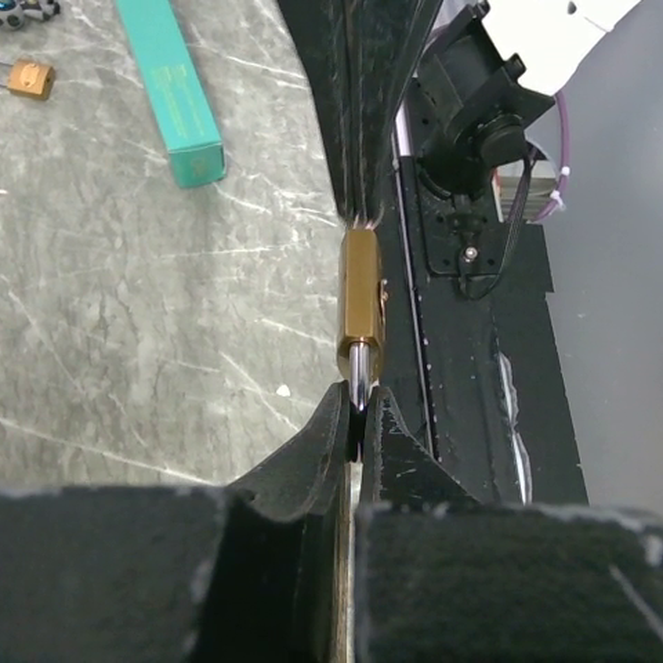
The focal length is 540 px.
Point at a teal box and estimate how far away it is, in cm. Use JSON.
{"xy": [188, 127], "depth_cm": 40.0}
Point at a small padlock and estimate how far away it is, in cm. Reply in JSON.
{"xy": [32, 79], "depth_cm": 42.7}
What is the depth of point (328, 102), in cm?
12.7
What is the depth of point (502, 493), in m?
0.41
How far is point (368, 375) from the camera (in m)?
0.13
